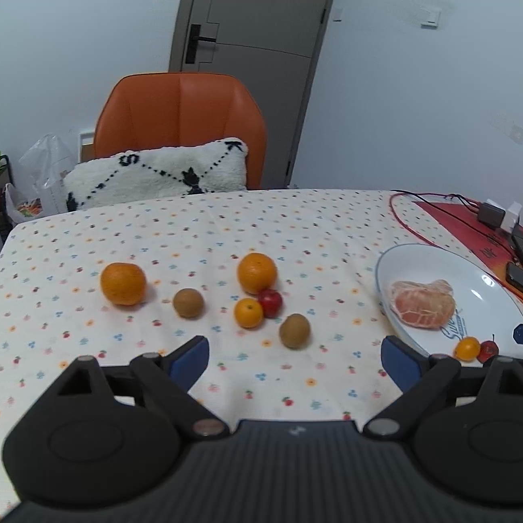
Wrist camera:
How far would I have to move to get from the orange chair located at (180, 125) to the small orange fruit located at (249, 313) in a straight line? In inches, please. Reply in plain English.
Between the orange chair located at (180, 125) and the small orange fruit located at (249, 313), the distance is 28.1 inches.
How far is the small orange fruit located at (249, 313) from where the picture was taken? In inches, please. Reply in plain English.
The z-distance from the camera to the small orange fruit located at (249, 313) is 9.6 inches.
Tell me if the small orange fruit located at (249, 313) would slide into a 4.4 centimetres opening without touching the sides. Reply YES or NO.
YES
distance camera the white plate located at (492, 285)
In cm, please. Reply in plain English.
From where the picture was taken, the white plate located at (492, 285) is about 33.5 centimetres away.
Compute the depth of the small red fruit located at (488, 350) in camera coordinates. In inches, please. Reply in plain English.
The distance between the lens and the small red fruit located at (488, 350) is 10.0 inches.
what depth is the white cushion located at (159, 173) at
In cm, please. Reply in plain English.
The white cushion located at (159, 173) has a depth from the camera of 62.6 centimetres.
